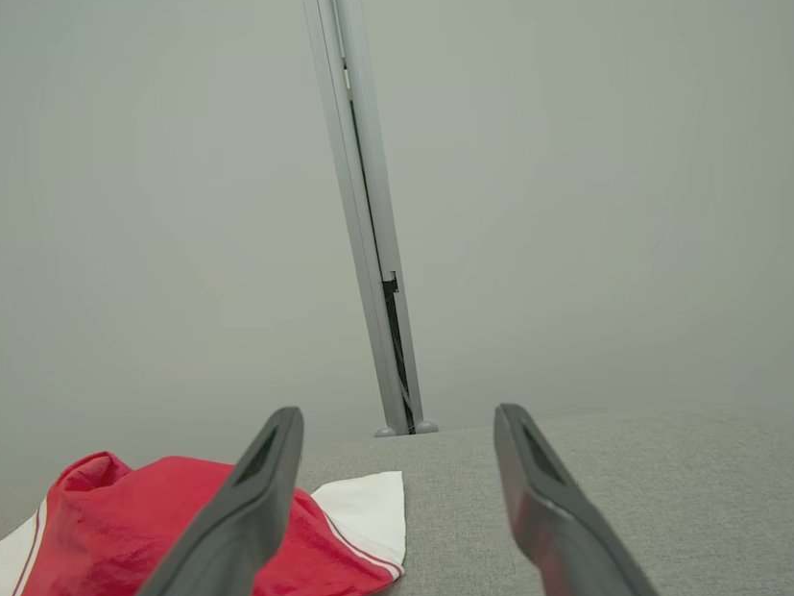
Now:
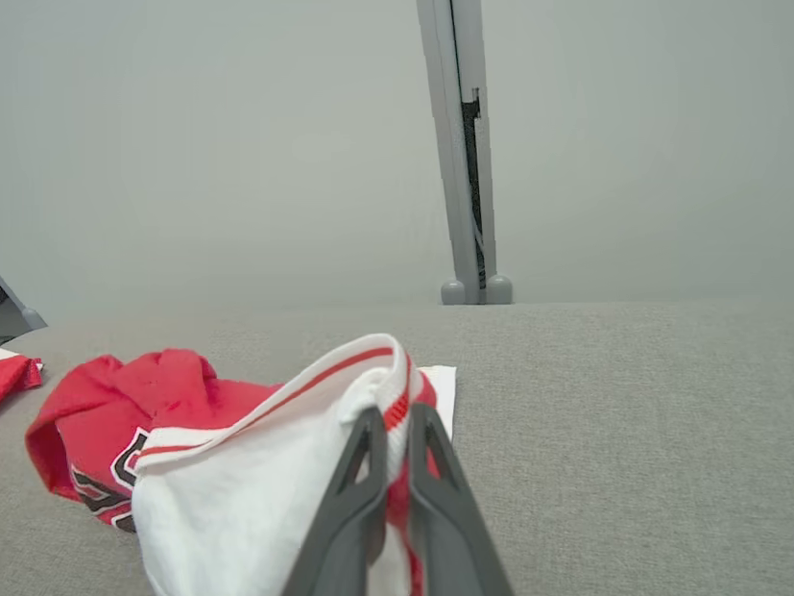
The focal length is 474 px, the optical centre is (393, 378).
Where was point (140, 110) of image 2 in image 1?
[94, 287]
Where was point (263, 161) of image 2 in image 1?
[208, 330]
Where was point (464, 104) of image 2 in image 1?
[384, 282]
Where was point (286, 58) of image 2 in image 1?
[235, 248]
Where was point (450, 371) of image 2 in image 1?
[396, 475]
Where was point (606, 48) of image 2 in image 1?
[489, 242]
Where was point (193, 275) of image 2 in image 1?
[123, 439]
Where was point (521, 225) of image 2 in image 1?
[440, 377]
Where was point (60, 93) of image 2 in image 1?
[17, 272]
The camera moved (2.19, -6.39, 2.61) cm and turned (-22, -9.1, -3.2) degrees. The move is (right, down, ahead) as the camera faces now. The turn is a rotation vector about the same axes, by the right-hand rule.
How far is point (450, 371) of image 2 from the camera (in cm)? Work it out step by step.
Match in image 1: (396, 475)
Lens distortion: small
Without the rotation = (396, 475) rotated by (22, 9.1, 3.2) degrees = (472, 293)
Disparity in y = 293 - 371 = -78 px
Pixels from centre = 293 - 378 = -85 px
Depth = (focal length * move down - pixels from centre * move ahead) / disparity = (474 * (-6.39) - (-85) * 2.61) / (-78) = (-3028.86 - (-221.85)) / (-78) = -2807.01 / (-78) = 36.0 cm
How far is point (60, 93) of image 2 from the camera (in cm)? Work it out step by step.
Match in image 1: (17, 272)
Lens distortion: too large to triangulate
Estimated depth: about 69.2 cm
